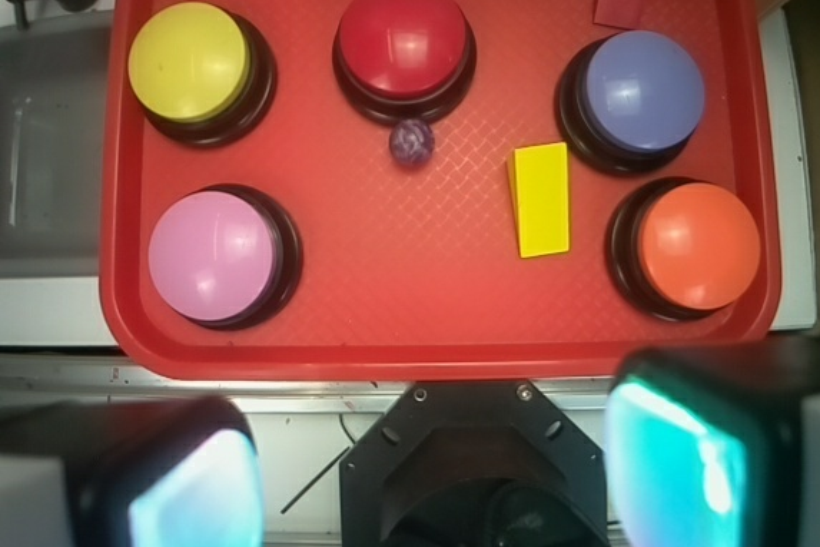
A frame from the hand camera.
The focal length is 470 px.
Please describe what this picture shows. A red tray holds five round push buttons in different colours, a yellow block and a small purple ball, with two dark gripper fingers at the bottom of the view.
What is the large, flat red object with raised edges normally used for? Carrying or holding items
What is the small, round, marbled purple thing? A small ball
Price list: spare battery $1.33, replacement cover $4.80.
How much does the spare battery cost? The spare battery costs $1.33.
How wide do my fingers need to spread to hold the small glossy dark purple ball seen at column 410, row 142? The real-world width of the small glossy dark purple ball seen at column 410, row 142 is close to 25 millimeters.
